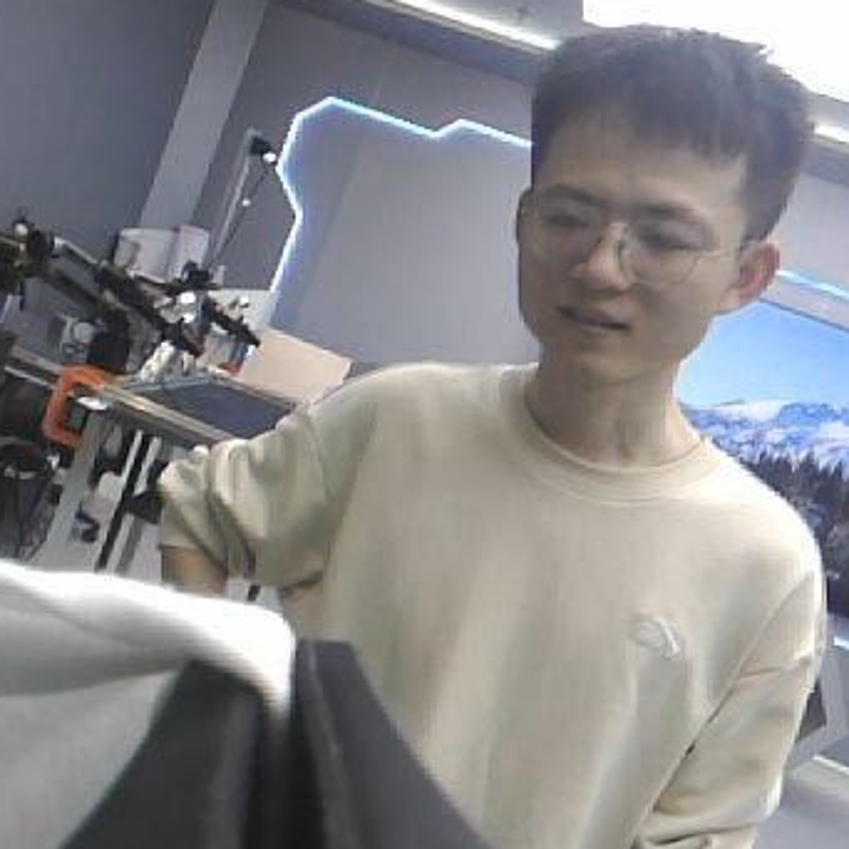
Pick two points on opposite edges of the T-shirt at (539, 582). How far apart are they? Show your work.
Actual size ≈ 50.6 cm
Edges: (334, 392), (776, 803)
Size in the image = √((776 - 334)² + (803 - 392)²) = 604 px
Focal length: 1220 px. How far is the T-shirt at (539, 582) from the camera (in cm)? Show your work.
Distance = focal length · actual size / size in the image = 1220 · 50.6 / 604 = 102.2 cm
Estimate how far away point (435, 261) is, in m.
4.96
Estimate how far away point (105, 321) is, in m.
2.82
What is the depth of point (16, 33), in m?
4.06
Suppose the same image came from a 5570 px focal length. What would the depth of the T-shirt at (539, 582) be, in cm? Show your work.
Distance = focal length · actual size / size in the image = 5570 · 50.6 / 604 = 466.6 cm
